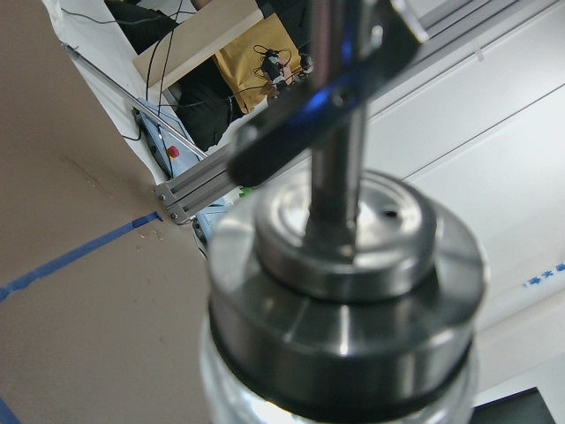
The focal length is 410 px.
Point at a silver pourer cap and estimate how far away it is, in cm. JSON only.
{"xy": [346, 333], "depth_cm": 11.0}
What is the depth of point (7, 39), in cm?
49.3
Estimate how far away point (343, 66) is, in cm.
10.0
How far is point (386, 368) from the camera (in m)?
0.11
